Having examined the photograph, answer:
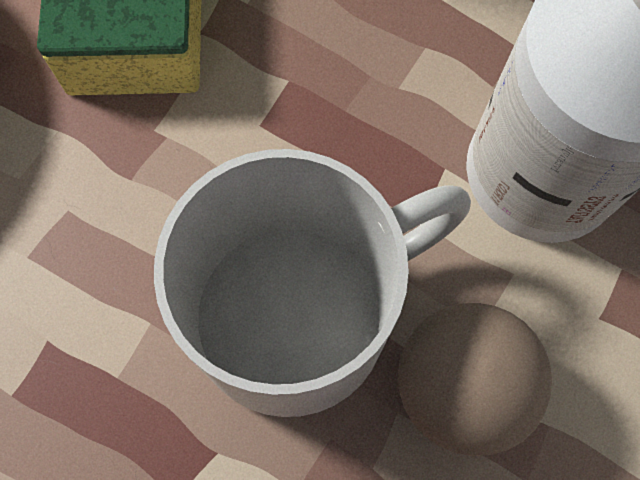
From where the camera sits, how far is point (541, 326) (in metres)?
0.326

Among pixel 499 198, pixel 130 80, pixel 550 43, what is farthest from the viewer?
pixel 130 80

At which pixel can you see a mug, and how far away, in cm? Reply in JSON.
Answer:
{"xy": [291, 275], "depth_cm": 32.8}

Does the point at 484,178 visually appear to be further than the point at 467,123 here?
No

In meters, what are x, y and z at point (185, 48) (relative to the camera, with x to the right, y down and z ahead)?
(-0.056, -0.080, 0.322)

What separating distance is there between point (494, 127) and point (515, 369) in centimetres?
9.3

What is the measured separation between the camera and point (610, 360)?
32.2 centimetres

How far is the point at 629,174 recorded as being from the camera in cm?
26.4

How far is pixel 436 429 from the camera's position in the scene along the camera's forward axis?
274 mm

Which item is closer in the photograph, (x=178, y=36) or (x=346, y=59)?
(x=178, y=36)

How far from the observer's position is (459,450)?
0.278 metres

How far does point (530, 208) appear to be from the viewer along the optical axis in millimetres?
308

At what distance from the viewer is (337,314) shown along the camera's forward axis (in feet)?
1.060

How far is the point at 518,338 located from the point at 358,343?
0.237 feet

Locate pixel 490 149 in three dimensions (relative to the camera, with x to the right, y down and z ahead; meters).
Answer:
(0.068, -0.036, 0.306)

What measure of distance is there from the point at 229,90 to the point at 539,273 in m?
0.163

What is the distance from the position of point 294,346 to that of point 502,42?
0.176 meters

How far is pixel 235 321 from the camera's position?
12.68 inches
